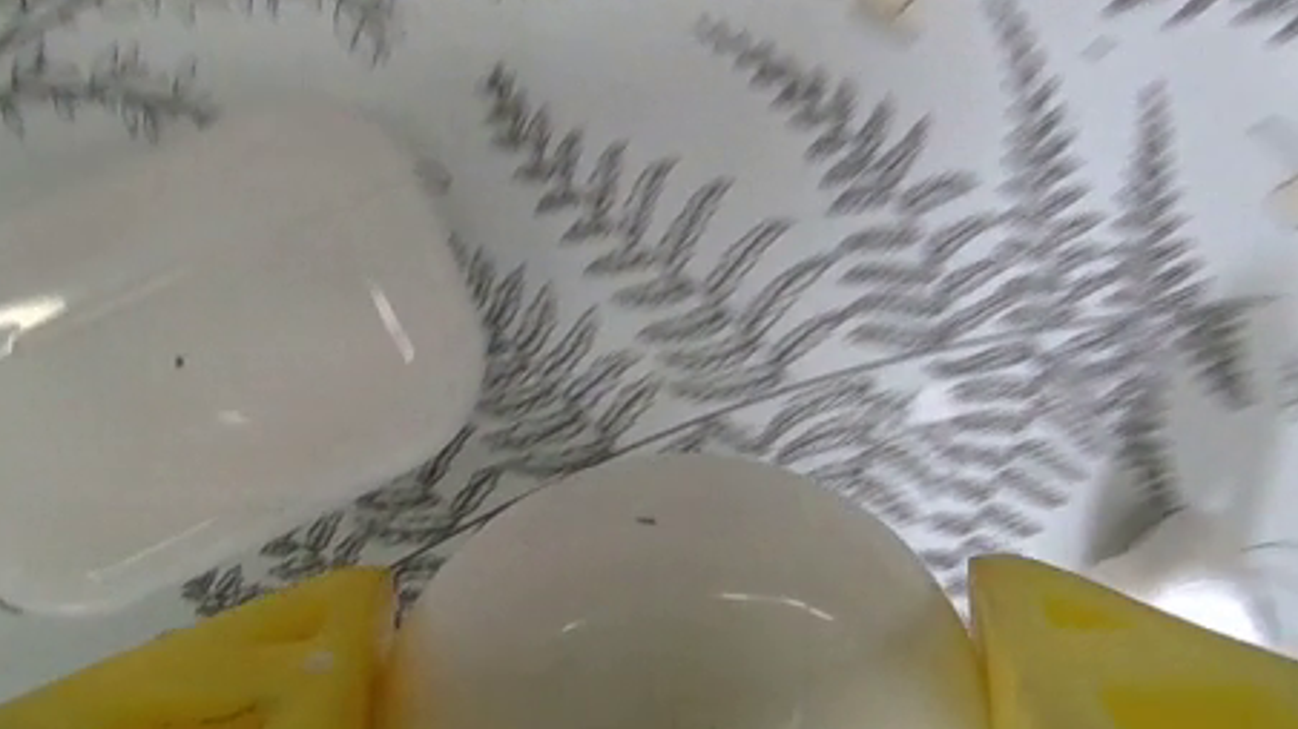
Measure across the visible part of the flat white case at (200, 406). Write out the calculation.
Physical span ≈ 4.4 cm
Opposite edges: (95, 176), (263, 542)
Span in pixels = √((263 − 95)² + (542 − 176)²) = 403 px
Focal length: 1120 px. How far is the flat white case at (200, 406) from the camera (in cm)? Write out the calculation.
Depth = focal length × physical span / span in pixels = 1120 × 4.4 / 403 = 12.2 cm
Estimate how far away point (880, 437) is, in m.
0.153
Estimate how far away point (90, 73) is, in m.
0.133
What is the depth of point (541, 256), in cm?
14.4
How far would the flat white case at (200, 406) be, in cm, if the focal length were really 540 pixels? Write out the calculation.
Depth = focal length × physical span / span in pixels = 540 × 4.4 / 403 = 5.9 cm
